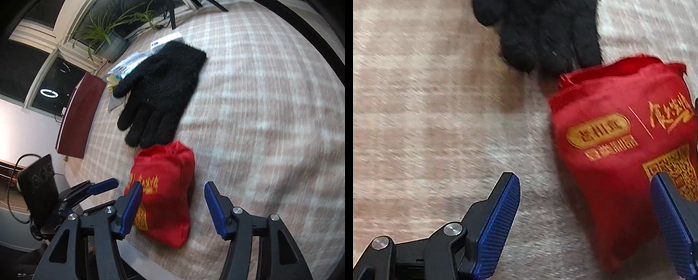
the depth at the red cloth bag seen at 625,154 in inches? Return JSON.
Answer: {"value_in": 5.3}
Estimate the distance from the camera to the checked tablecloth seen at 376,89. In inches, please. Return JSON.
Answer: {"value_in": 6.0}
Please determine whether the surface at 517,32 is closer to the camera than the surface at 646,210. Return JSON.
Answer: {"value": false}
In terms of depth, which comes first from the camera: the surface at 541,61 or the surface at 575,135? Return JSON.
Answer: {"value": "surface at 575,135"}
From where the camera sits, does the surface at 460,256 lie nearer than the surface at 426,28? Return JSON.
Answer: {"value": true}
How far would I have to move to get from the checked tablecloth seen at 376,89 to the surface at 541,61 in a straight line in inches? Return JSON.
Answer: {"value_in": 4.6}
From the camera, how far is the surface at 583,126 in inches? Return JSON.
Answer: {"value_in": 5.5}
